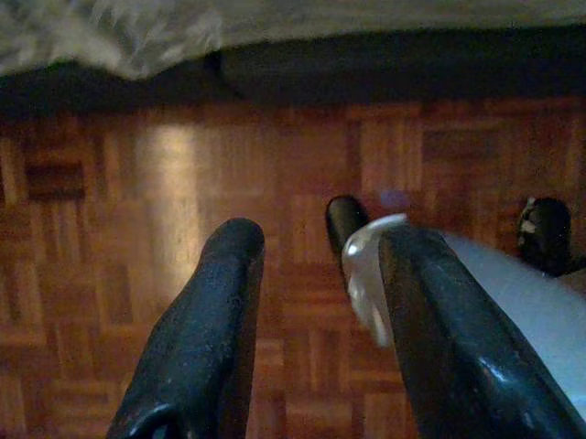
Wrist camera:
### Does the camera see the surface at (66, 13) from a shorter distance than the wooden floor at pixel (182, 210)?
yes

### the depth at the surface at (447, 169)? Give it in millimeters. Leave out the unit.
637

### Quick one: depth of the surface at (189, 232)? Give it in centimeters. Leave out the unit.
70.0

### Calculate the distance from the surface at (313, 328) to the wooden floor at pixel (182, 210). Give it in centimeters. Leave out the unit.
33.2

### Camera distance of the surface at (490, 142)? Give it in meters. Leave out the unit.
0.626

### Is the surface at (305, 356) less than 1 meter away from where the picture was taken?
yes

